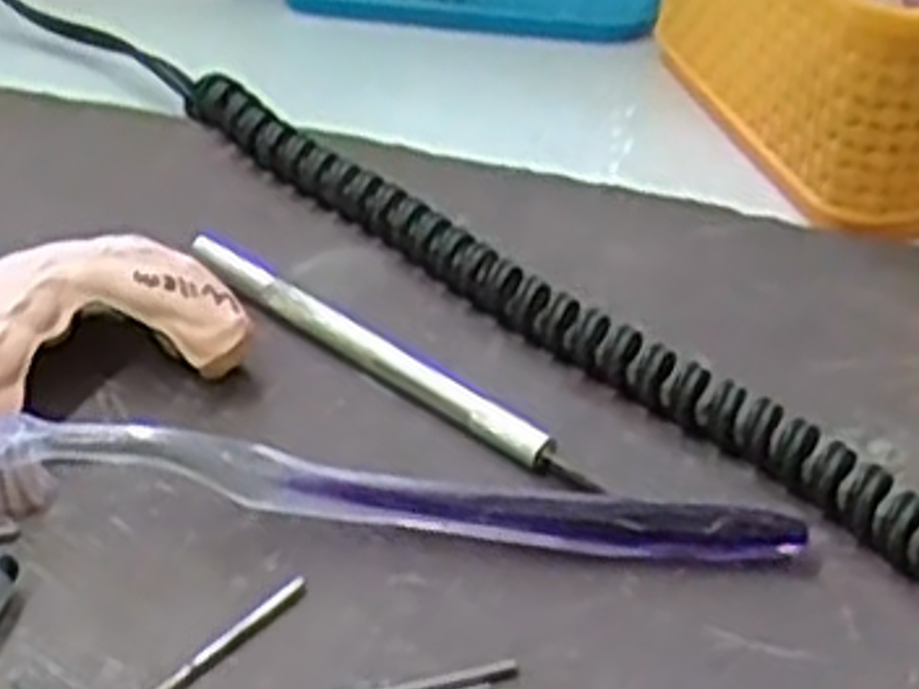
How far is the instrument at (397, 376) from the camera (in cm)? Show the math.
Edges: (190, 246), (602, 491)
Real size ≈ 10.9 cm
Size in pixels = √((602 − 190)² + (491 − 246)²) = 479 px
Focal length ≈ 1540 px
Distance = focal length × real size / size in pixels = 1540 × 10.9 / 479 = 35.0 cm
